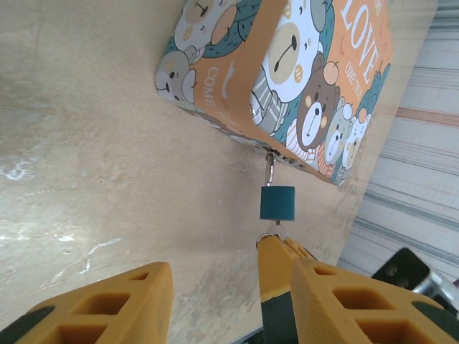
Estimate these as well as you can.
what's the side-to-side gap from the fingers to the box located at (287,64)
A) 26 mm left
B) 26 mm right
B
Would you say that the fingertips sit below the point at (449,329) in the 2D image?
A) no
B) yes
A
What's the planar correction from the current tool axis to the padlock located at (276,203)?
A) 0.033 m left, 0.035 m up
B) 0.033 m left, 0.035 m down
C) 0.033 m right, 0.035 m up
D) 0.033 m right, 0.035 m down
D
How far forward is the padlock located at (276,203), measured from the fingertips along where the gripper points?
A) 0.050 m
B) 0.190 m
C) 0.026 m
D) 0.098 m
D
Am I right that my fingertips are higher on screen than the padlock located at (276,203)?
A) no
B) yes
A
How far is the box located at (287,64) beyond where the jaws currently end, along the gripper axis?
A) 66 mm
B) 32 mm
A
